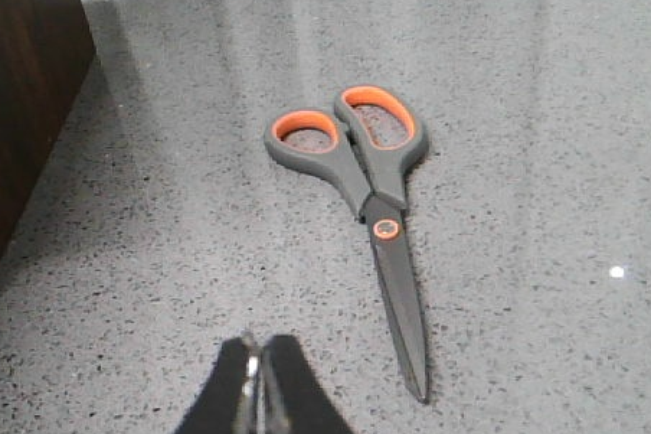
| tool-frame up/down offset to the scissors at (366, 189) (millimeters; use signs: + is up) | -40 |
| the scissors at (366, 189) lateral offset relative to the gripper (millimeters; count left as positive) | -52 |
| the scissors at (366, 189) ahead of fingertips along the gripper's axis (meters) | 0.20 |
